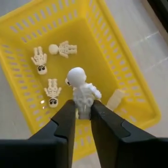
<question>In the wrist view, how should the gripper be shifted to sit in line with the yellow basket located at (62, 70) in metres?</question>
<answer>left 0.022, then up 0.003</answer>
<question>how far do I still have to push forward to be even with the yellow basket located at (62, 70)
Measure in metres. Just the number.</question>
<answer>0.089</answer>
